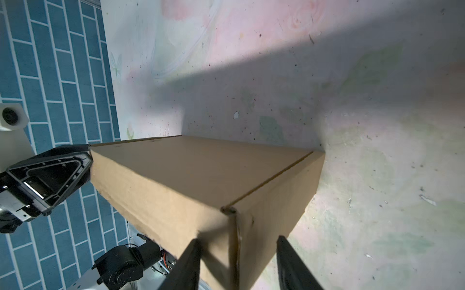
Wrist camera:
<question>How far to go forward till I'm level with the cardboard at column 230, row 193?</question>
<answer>1.0 cm</answer>
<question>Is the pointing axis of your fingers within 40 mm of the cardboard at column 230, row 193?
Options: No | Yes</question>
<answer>Yes</answer>
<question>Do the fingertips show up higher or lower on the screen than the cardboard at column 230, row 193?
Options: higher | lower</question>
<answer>lower</answer>
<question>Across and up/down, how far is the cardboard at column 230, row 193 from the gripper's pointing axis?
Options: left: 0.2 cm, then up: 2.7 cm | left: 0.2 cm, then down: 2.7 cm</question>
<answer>left: 0.2 cm, then up: 2.7 cm</answer>
